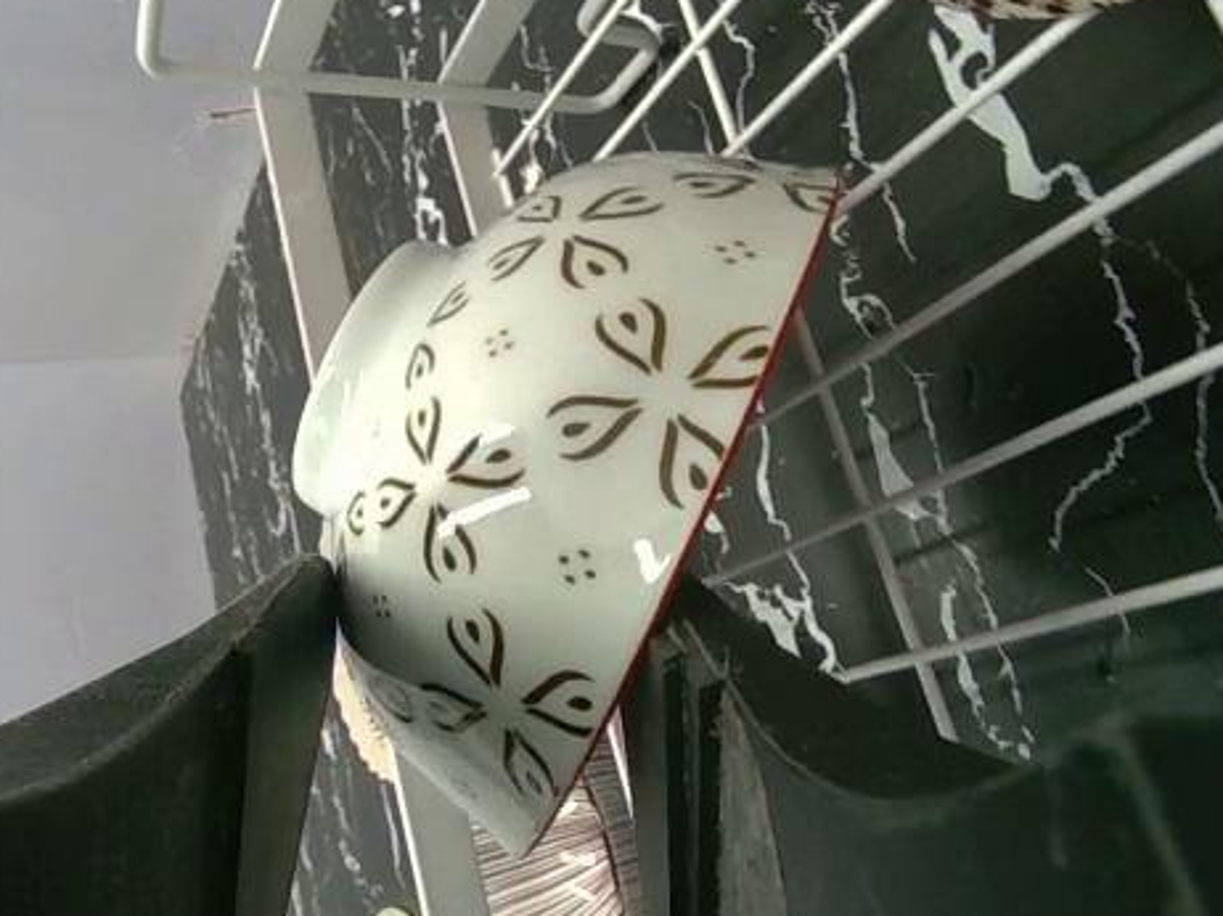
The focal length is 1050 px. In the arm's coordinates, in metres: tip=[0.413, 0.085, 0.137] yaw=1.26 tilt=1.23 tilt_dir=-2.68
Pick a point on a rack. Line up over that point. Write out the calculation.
Rack: pixel (324, 300)
Spot straight below the gripper: (1029, 503)
Gap right in the picture ≈ -0.119 m
Gap up in the picture ≈ 0.041 m
Picture right, in the arm's axes = (cos(yaw), sin(yaw)) = (cos(1.26), sin(1.26)) = (0.306, 0.952)
Picture up, in the arm's axes = (-sin(yaw), cos(yaw)) = (-0.952, 0.306)
Move = gap right · picture right + gap up · picture up = -0.119 · (0.306, 0.952) + 0.041 · (-0.952, 0.306) = (-0.075, -0.101) m
New position = tip + move = (0.413, 0.085) + (-0.075, -0.101) = (0.338, -0.016) m
Distance to move = √((-0.075)² + (-0.101)²) = 0.126 m
Lined up before moving (within 0.02 m)? 0.126 ≥ 0.02, so no
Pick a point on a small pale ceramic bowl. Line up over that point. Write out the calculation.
Small pale ceramic bowl: pixel (536, 395)
Spot straight below the gripper: (1029, 503)
Gap right in the picture ≈ 0.029 m (as if seen from straight overhead; perspective puts the point's pixel left of the landing spot)
Gap up in the picture ≈ 0.028 m
Picture right, in the arm's axes = (cos(yaw), sin(yaw)) = (cos(1.26), sin(1.26)) = (0.306, 0.952)
Picture up, in the arm's axes = (-sin(yaw), cos(yaw)) = (-0.952, 0.306)
Move = gap right · picture right + gap up · picture up = 0.029 · (0.306, 0.952) + 0.028 · (-0.952, 0.306) = (-0.018, 0.036) m
New position = tip + move = (0.413, 0.085) + (-0.018, 0.036) = (0.395, 0.121) m
Distance to move = √((-0.018)² + 0.036²) = 0.040 m
Lined up before moving (within 0.02 m)? 0.040 ≥ 0.02, so no
